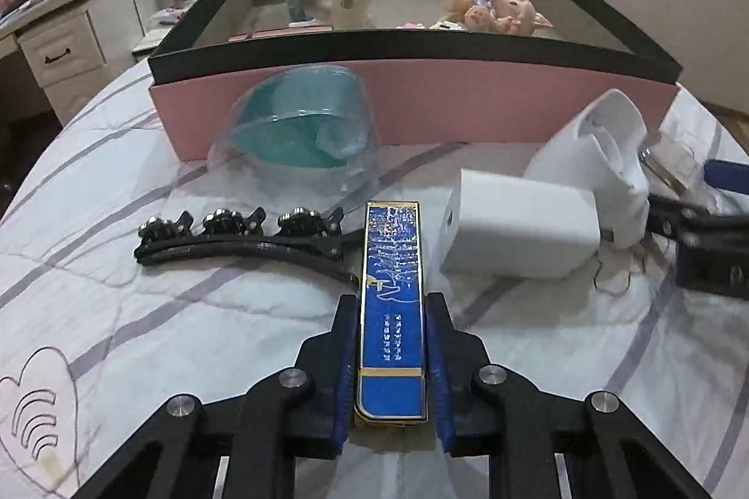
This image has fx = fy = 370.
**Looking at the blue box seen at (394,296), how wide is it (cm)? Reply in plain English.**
Side to side, the width of the blue box seen at (394,296) is about 1.9 centimeters.

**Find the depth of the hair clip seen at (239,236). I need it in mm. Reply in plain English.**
Relative to the camera, the hair clip seen at (239,236) sits at a depth of 126 millimeters.

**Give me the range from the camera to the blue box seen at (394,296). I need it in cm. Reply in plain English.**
The z-distance from the camera to the blue box seen at (394,296) is 10.9 centimeters.

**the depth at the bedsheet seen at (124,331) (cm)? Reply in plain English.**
The camera is separated from the bedsheet seen at (124,331) by 10.3 centimeters.

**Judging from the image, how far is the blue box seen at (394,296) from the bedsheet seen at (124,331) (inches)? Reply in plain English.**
The 3D distance between the blue box seen at (394,296) and the bedsheet seen at (124,331) comes to 3.8 inches.

